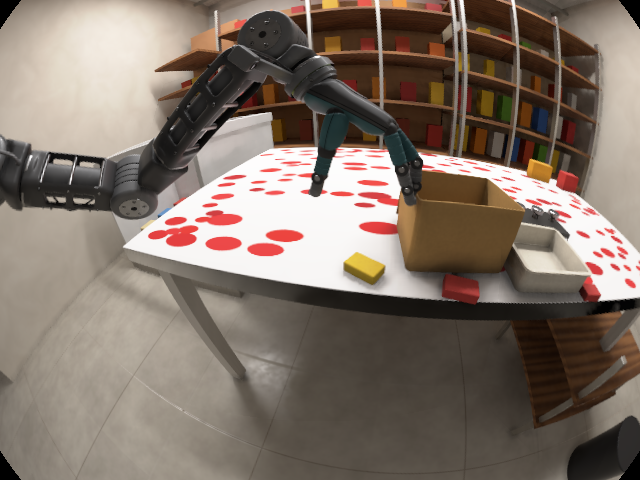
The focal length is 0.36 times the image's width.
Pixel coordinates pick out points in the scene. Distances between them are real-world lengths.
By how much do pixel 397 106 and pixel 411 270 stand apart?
2.515 m

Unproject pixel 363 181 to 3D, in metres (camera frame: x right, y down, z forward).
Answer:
(0.130, -0.175, 0.670)

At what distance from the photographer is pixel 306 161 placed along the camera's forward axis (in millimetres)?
900

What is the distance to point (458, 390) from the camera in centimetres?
73.9

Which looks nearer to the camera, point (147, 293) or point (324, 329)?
point (324, 329)

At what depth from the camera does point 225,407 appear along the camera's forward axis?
2.470ft

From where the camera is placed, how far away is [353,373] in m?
0.896

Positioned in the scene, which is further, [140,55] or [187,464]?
[140,55]

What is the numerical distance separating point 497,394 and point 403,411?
0.473 m

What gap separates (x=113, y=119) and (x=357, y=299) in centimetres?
265.3

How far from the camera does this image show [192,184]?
6.192 ft

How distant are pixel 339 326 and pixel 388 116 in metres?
1.075

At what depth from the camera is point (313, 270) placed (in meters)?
0.353

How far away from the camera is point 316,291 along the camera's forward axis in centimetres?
32.9

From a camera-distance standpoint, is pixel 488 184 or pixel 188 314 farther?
pixel 188 314

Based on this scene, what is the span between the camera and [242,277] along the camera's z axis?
356 mm

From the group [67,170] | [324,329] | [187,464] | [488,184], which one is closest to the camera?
[67,170]

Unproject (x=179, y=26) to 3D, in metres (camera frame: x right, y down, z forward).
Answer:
(-1.809, -2.749, 1.650)

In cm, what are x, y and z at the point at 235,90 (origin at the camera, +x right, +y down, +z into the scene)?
(-10.1, -17.8, 22.3)

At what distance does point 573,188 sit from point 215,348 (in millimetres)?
1799

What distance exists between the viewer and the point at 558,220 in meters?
0.441

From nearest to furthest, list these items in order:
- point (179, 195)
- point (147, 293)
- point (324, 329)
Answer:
1. point (324, 329)
2. point (147, 293)
3. point (179, 195)

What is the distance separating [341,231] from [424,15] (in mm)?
2217
